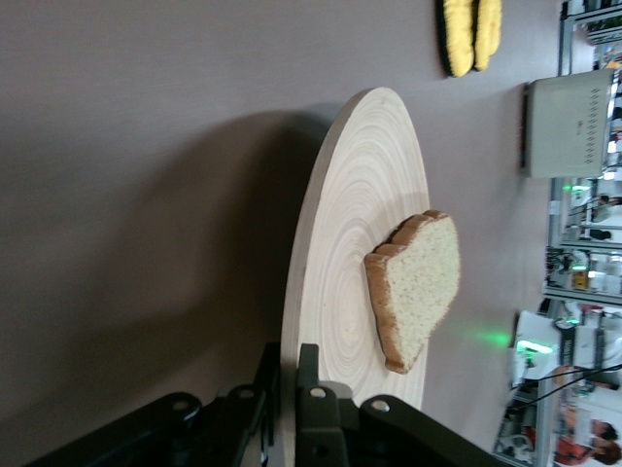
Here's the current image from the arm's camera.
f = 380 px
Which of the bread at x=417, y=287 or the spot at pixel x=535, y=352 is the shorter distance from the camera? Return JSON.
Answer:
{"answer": "bread at x=417, y=287"}
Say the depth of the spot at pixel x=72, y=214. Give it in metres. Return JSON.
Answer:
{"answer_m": 0.154}
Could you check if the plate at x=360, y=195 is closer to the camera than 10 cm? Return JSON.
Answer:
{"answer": false}
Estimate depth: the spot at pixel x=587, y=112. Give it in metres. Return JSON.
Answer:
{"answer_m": 0.884}
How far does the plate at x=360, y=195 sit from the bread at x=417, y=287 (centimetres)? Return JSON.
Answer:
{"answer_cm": 10.6}
